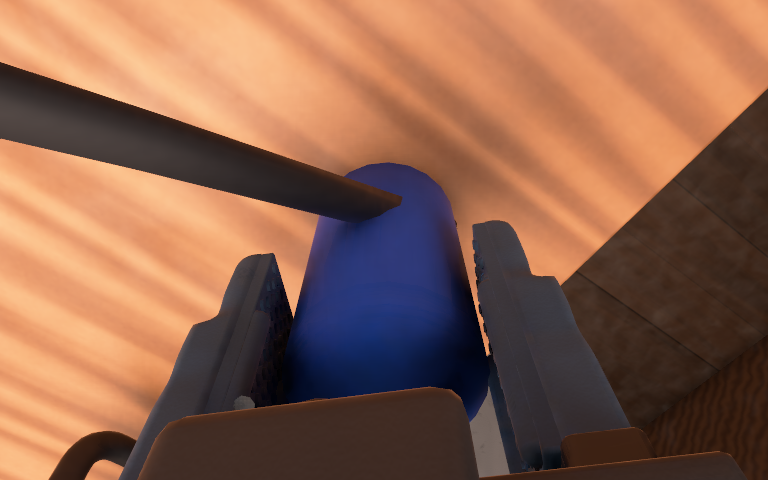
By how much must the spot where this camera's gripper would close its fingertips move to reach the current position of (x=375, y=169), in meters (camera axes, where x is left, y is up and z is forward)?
(0.002, 0.035, 0.031)

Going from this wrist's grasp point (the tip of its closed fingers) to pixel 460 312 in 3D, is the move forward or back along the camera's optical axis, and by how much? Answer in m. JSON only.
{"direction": "back", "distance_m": 0.030}

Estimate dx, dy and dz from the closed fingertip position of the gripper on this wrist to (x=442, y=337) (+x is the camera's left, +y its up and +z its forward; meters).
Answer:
(-0.014, -0.010, -0.037)

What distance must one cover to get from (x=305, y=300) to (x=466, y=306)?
0.04 meters

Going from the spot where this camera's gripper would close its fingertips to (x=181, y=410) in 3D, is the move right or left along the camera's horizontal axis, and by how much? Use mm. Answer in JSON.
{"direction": "left", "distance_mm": 36}

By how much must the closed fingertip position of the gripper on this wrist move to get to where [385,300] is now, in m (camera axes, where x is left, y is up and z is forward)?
(-0.001, -0.002, -0.037)

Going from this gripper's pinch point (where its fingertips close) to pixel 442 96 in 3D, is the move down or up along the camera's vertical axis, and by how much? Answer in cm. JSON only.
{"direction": "up", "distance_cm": 5.8}

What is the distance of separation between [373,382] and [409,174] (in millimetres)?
89

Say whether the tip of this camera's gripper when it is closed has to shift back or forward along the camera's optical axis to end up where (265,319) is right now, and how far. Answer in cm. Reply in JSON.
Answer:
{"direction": "back", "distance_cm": 3.0}

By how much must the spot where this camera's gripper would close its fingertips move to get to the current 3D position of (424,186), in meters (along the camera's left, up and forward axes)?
(-0.015, 0.029, 0.026)

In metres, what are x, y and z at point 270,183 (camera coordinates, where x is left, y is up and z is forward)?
(0.026, 0.013, 0.125)

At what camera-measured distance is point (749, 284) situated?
1109mm

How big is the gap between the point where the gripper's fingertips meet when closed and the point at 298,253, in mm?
63

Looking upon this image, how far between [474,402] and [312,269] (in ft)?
0.18

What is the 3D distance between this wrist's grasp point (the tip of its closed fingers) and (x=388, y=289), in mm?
34

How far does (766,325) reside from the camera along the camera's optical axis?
1.16 metres

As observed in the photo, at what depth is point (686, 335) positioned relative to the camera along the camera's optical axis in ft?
3.84

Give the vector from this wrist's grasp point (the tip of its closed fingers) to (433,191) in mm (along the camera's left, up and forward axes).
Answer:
(-18, 27, 28)

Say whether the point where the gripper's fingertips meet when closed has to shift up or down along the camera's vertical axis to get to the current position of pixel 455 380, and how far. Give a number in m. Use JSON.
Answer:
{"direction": "down", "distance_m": 0.019}

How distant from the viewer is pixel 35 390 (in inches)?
9.64
